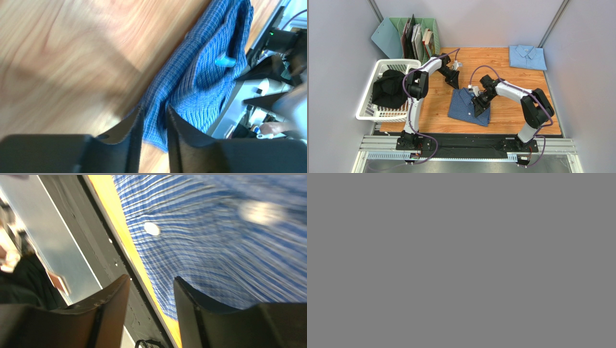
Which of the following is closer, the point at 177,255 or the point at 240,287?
the point at 240,287

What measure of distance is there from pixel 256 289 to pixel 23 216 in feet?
2.237

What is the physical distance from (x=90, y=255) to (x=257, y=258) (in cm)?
28.8

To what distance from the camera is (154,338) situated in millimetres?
301

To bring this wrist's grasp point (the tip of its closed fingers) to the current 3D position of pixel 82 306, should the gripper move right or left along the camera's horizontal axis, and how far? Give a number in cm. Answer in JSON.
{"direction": "left", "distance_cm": 3.3}

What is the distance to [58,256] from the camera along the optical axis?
0.465 metres

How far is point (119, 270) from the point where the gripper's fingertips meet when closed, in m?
0.138

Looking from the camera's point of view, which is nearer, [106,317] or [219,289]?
[106,317]

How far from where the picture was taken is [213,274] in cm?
13.7

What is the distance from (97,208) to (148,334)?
0.253 metres

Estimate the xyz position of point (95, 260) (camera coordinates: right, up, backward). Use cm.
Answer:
(-11.2, 0.0, -31.2)

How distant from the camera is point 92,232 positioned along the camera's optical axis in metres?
0.275

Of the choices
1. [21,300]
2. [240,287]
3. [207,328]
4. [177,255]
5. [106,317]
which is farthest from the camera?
[21,300]

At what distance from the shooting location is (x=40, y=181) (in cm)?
32.0

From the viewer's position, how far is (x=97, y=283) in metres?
0.358

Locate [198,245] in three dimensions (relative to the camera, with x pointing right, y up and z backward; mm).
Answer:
(40, 13, -130)

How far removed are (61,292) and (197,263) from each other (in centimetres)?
64.8

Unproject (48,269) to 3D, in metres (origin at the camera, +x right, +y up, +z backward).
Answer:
(-0.406, -0.032, -0.606)

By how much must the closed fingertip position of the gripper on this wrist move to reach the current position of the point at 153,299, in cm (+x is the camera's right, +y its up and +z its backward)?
(0.4, -4.5, -10.0)

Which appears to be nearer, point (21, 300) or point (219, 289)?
point (219, 289)

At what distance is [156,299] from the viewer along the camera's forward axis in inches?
9.66

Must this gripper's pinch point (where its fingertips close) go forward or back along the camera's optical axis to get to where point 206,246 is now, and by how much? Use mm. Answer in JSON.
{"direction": "back", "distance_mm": 23}

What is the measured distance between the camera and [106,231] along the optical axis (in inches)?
9.95

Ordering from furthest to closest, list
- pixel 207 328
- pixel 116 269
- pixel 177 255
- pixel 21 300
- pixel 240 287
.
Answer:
1. pixel 21 300
2. pixel 116 269
3. pixel 177 255
4. pixel 240 287
5. pixel 207 328

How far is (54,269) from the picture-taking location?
0.560 meters

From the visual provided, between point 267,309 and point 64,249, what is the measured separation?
445 millimetres

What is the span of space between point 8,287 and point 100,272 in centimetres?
65.3
